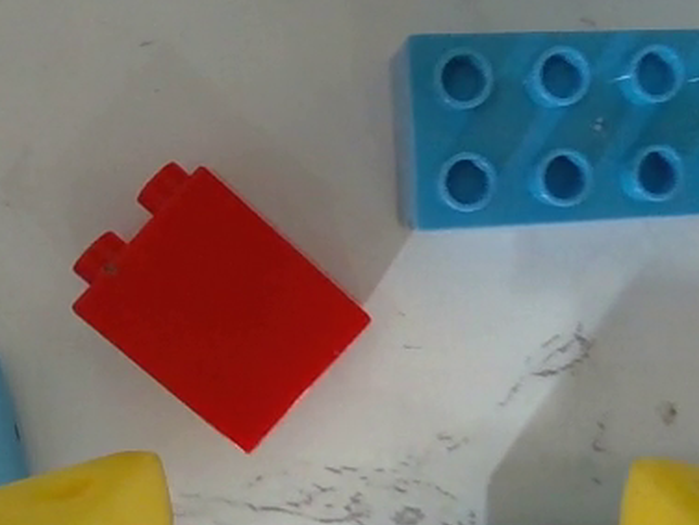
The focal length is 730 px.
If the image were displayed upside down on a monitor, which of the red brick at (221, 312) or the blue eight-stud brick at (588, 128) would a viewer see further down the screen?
the blue eight-stud brick
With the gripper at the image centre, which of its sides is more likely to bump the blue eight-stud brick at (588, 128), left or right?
right
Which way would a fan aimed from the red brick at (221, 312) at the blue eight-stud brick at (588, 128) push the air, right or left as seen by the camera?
right
